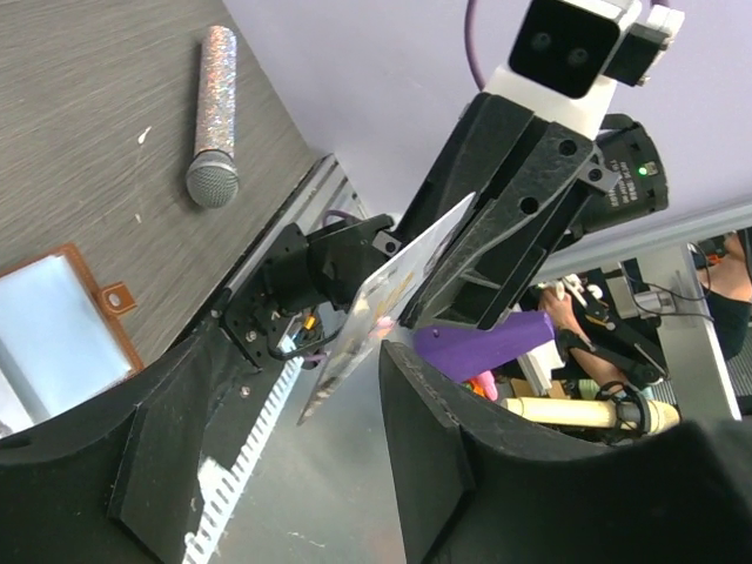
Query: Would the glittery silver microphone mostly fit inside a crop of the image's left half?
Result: yes
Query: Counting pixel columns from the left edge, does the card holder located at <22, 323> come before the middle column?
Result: yes
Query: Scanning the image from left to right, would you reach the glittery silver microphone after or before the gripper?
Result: before
